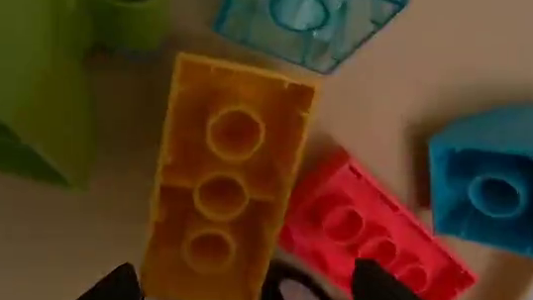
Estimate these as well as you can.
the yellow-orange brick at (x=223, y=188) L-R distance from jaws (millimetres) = left: 6
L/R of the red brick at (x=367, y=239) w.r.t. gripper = right
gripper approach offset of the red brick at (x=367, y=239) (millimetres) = 20
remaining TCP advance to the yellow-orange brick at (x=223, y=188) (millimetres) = 11
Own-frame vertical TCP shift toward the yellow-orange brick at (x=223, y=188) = up
